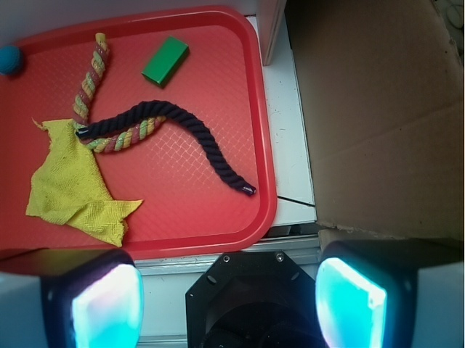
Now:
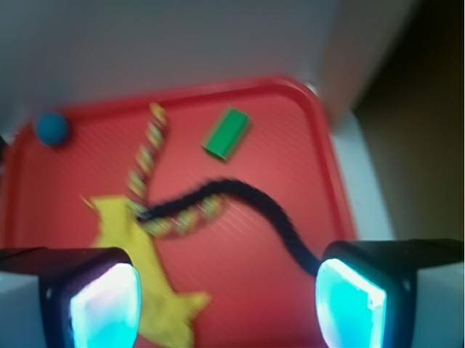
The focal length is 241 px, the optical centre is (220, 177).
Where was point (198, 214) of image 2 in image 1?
[134, 133]
